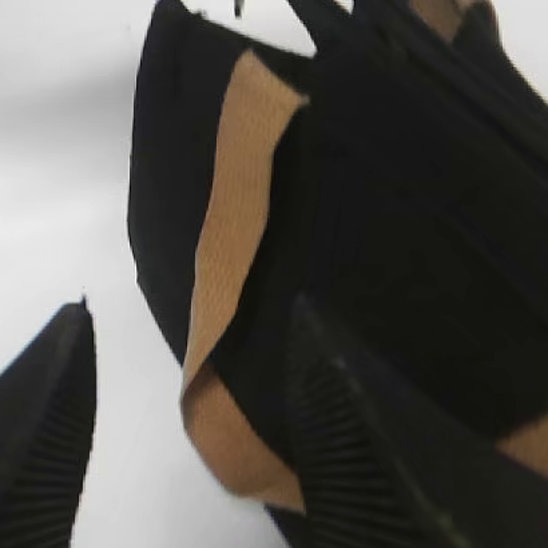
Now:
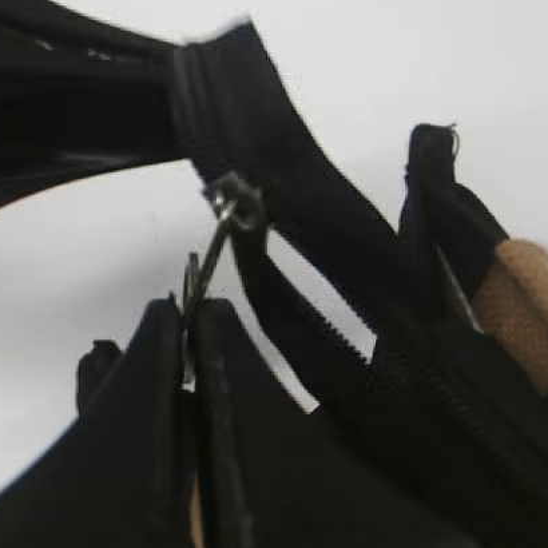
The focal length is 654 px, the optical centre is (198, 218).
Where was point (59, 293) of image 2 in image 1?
[60, 86]
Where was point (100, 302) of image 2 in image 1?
[97, 95]
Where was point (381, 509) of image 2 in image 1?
on the gripper
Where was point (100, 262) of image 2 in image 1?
[97, 65]
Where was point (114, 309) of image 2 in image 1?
[109, 101]
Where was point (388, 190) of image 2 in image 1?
hidden
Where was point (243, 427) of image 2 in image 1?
on the gripper
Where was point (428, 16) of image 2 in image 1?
out of view
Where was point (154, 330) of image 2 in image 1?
on the gripper
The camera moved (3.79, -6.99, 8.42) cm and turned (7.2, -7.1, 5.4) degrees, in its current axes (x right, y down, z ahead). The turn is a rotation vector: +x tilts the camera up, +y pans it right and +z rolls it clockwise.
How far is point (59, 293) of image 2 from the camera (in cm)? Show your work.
Match in image 1: (60, 86)
Lens distortion: small
Corrected for the turn = (60, 86) rotated by (-7.2, 7.1, -5.4) degrees = (137, 181)
Parallax in y = 181 - 293 = -112 px
Pixels from centre = 181 - 218 = -37 px
Depth = (focal length · move down - pixels from centre · move ahead) / parallax = (654 · (-6.99) - (-37) · 8.42) / (-112) = (-4571.46 - (-311.54)) / (-112) = -4259.92 / (-112) = 38.0 cm
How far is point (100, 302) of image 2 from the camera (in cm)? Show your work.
Match in image 1: (97, 95)
Lens distortion: small
Corrected for the turn = (97, 95) rotated by (-7.2, 7.1, -5.4) degrees = (173, 185)
Parallax in y = 185 - 302 = -117 px
Pixels from centre = 185 - 218 = -33 px
Depth = (focal length · move down - pixels from centre · move ahead) / parallax = (654 · (-6.99) - (-33) · 8.42) / (-117) = (-4571.46 - (-277.86)) / (-117) = -4293.6 / (-117) = 36.7 cm
